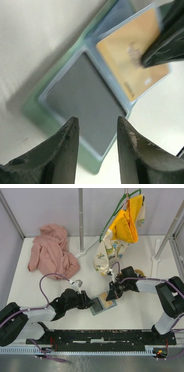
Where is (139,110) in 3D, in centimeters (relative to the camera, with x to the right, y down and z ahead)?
(5.6, 2.1, 23.9)

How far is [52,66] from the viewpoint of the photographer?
16.6 centimetres

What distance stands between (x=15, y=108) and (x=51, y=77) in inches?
1.44

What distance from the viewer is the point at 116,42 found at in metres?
0.176

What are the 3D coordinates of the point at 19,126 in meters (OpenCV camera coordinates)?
(-0.052, 0.025, 0.151)

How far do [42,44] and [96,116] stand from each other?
0.264ft

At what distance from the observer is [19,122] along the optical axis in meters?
0.150

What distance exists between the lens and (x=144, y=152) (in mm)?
82

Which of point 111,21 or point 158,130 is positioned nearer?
point 111,21

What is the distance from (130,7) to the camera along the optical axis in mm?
221

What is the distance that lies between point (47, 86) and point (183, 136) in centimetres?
24.0

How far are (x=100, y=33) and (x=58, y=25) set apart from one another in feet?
0.140

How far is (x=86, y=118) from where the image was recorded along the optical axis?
0.187 metres

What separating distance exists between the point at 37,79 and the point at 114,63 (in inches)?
2.77

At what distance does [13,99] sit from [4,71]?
0.020 metres

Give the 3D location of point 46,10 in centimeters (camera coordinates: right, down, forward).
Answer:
(-3.6, -6.3, 16.2)

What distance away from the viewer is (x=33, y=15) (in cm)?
15.5

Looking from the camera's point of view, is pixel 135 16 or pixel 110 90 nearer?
pixel 135 16

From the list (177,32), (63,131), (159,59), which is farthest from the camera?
(159,59)

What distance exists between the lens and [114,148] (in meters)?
0.214

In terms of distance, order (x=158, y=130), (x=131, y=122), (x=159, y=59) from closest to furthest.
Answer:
(x=159, y=59), (x=131, y=122), (x=158, y=130)

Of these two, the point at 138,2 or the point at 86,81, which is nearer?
the point at 86,81

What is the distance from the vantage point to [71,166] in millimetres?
103
